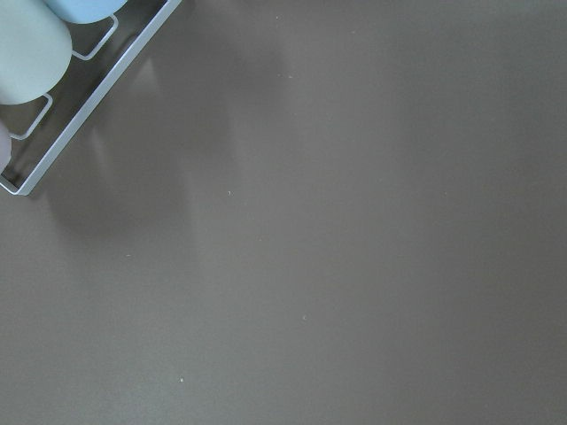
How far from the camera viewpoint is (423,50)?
0.343 m

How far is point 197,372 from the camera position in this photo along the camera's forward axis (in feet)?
1.141

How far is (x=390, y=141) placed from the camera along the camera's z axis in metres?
0.343

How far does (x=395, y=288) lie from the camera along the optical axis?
342mm

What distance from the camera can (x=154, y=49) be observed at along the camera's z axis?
35.3 centimetres

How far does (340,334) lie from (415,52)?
243 millimetres

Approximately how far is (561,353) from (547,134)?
18.1 centimetres

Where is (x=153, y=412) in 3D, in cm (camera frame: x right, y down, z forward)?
(-11.0, 16.7, 34.9)

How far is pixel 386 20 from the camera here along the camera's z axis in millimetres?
345

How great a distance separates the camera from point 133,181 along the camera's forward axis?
1.157ft

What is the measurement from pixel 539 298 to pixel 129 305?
0.341 metres

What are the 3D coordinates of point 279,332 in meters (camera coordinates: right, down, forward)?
(-0.004, 0.099, 0.345)

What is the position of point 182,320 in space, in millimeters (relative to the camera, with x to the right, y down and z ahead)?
(-85, 89, 349)

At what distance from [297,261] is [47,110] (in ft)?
0.817

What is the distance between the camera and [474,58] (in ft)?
1.119

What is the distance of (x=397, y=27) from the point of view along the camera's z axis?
344mm

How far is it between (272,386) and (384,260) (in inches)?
5.55

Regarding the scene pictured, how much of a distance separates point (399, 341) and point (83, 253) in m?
0.277
